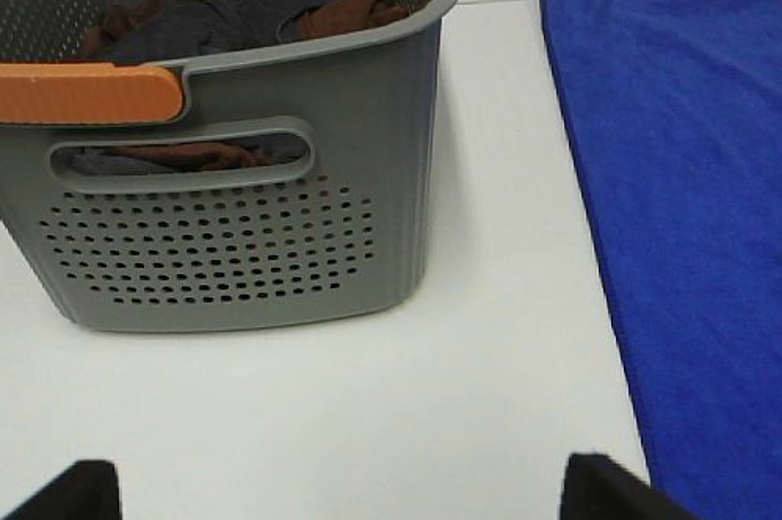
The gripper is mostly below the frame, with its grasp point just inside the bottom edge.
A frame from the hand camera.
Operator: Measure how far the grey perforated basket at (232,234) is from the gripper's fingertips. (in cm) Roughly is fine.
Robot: About 29 cm straight-line.
